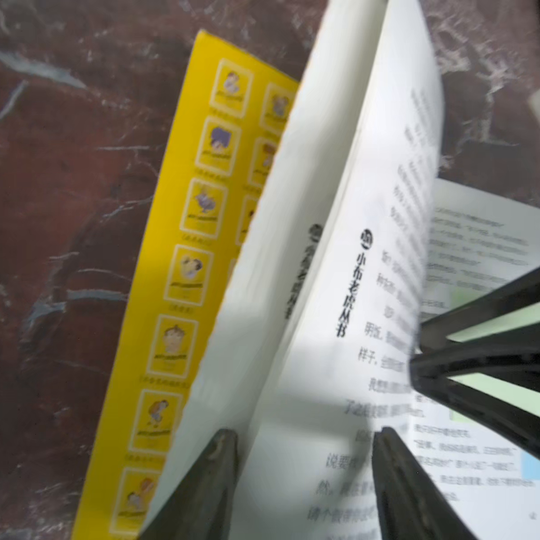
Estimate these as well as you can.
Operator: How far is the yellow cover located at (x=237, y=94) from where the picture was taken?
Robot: Roughly 6.4in
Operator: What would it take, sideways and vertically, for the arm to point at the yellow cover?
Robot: Left 1.4in, then up 3.7in
